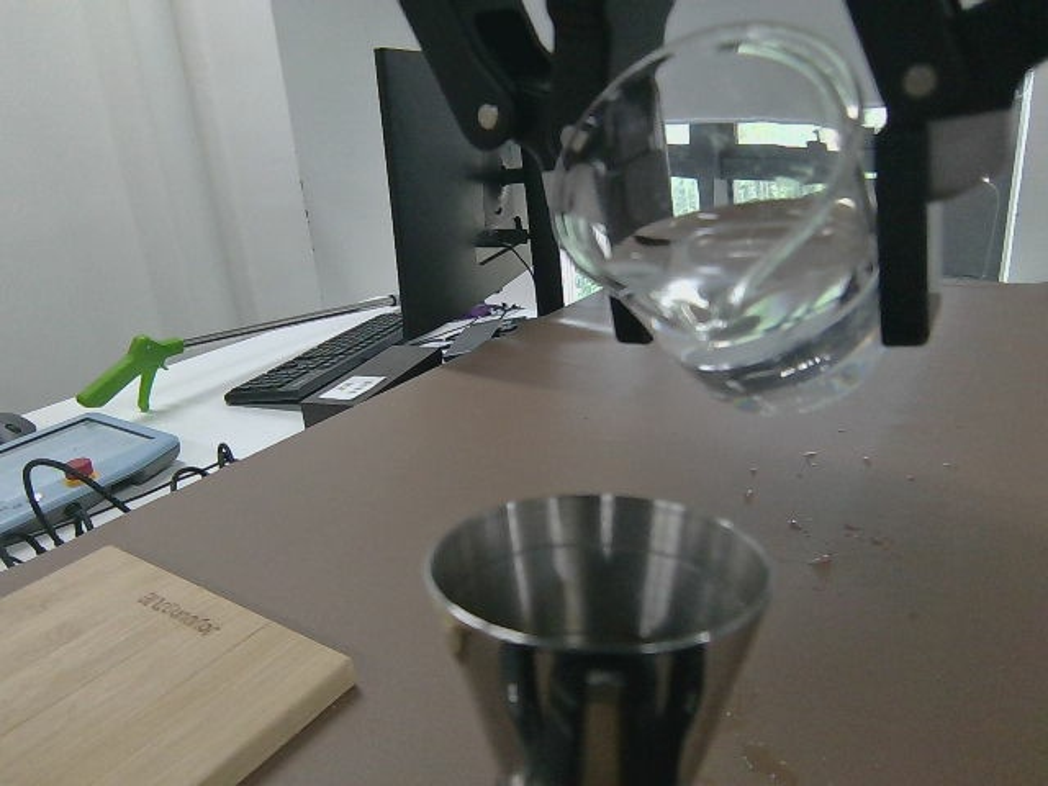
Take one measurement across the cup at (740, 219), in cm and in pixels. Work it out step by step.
Physical span ≈ 5.2 cm
Opposite edges: (557, 229), (872, 212)
Span in the image = √((872 - 557)² + (229 - 212)²) = 315 px
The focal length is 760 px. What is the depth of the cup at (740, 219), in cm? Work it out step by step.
Distance = focal length · physical span / span in the image = 760 · 5.2 / 315 = 12.5 cm
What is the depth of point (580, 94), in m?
0.134
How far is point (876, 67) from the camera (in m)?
0.107
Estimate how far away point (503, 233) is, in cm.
111.3
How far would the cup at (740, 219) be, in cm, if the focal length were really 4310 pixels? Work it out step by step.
Distance = focal length · physical span / span in the image = 4310 · 5.2 / 315 = 71.1 cm
